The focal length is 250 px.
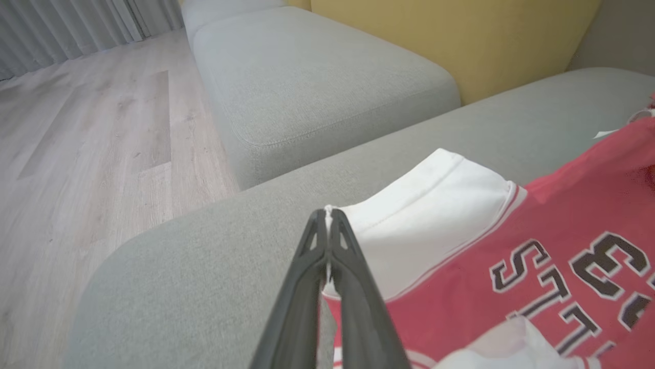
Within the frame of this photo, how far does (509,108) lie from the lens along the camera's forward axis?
0.411 m

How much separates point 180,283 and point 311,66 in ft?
1.820

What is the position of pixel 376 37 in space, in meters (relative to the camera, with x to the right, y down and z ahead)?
(0.176, -0.560, 0.875)

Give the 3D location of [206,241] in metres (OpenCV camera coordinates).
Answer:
(-0.143, 0.055, 0.296)

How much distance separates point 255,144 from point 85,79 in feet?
8.203

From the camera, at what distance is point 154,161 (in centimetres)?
105.1

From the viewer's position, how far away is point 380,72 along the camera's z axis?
0.580m

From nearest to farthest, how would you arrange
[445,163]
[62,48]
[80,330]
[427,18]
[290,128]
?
1. [445,163]
2. [80,330]
3. [290,128]
4. [427,18]
5. [62,48]

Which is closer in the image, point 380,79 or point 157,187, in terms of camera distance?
point 380,79

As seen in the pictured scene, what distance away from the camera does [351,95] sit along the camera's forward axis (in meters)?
0.532

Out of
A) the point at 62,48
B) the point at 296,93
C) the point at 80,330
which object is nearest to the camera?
the point at 80,330

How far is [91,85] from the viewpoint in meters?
1.827

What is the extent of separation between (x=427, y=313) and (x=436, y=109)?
0.514 meters

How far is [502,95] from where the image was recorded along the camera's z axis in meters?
0.465

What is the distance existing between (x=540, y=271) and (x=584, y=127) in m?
0.284

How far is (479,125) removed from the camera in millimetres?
383

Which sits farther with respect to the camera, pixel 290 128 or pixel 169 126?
pixel 169 126

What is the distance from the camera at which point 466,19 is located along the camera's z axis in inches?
22.13

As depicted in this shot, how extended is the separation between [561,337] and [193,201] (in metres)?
0.943

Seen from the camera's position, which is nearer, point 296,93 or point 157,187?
point 296,93

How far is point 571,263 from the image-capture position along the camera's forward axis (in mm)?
212

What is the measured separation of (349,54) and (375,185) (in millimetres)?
493

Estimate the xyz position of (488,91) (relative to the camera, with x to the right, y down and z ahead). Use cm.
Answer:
(39.7, -25.4, 60.5)
